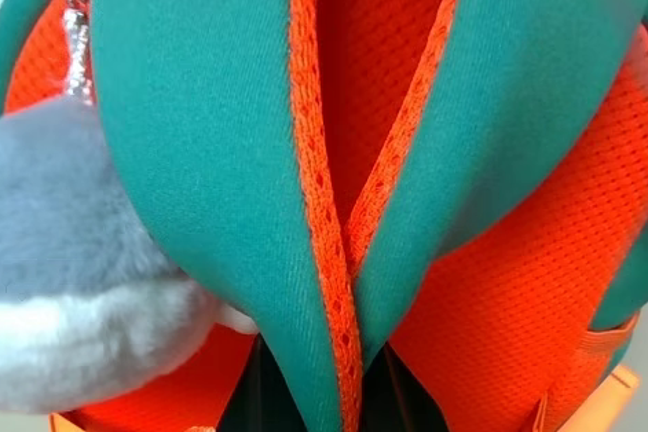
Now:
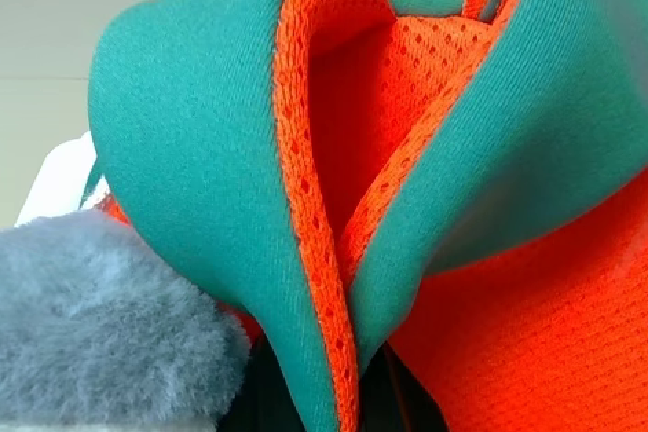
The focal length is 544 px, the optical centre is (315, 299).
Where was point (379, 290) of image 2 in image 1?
moved
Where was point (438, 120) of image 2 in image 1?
moved
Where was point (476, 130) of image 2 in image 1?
moved
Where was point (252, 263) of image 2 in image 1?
moved
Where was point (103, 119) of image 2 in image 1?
moved
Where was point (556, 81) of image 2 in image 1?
moved
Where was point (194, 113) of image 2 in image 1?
moved
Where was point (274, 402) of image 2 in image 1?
on the gripper
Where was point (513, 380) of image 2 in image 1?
hidden
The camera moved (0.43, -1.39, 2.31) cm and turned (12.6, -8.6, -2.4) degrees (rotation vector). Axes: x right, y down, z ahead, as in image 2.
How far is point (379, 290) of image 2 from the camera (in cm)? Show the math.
In image 1: it moved, so can't triangulate
Depth by eye ≈ 8.5 cm
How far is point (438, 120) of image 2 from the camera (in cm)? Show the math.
In image 1: it moved, so can't triangulate
Depth by eye ≈ 8.5 cm
